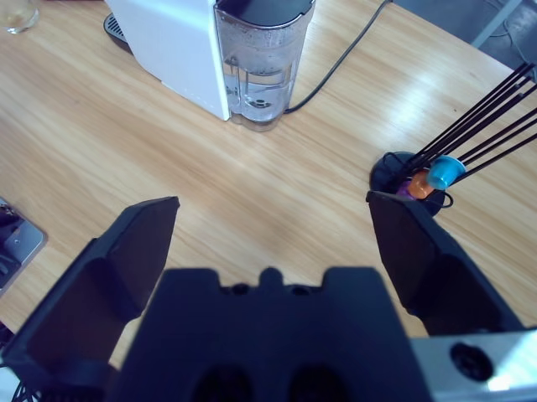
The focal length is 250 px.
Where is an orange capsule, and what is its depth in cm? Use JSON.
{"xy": [420, 188], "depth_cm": 29.8}
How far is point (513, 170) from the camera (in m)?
0.396
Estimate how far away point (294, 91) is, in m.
0.408
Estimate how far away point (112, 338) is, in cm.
8.2
